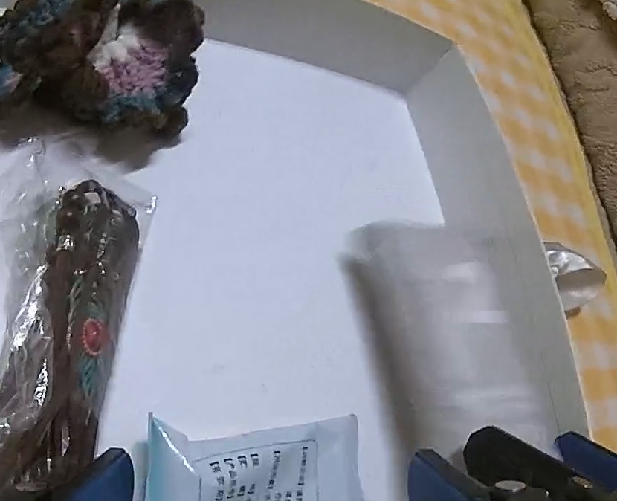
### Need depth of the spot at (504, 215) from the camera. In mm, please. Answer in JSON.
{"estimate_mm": 268}

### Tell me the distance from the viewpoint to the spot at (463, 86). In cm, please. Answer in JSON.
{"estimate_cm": 29.8}

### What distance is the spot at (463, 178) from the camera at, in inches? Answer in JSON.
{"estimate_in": 11.5}

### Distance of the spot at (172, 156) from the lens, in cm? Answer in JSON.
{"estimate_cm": 22.3}

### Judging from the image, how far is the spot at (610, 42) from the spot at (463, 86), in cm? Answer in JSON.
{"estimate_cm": 29.4}

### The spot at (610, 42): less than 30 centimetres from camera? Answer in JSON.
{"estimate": false}

